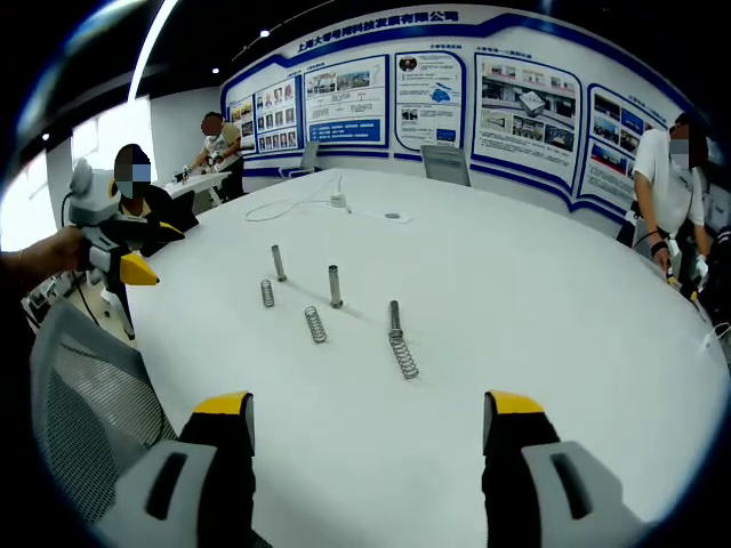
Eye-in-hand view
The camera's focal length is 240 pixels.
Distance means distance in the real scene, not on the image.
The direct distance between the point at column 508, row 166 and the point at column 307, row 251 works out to 80in.
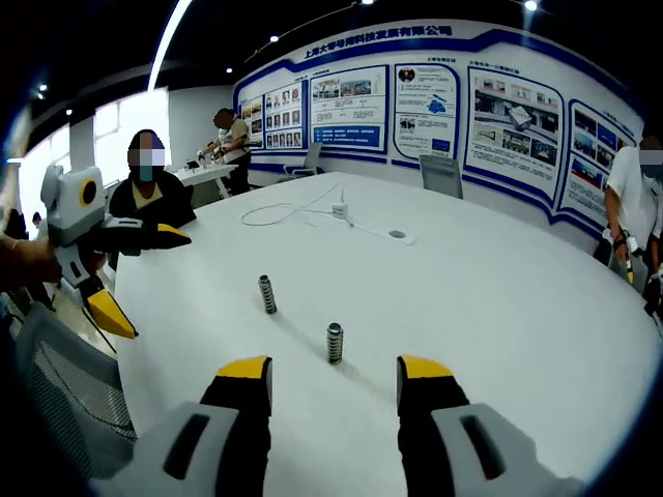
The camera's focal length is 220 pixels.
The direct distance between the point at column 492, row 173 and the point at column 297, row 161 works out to 106in.
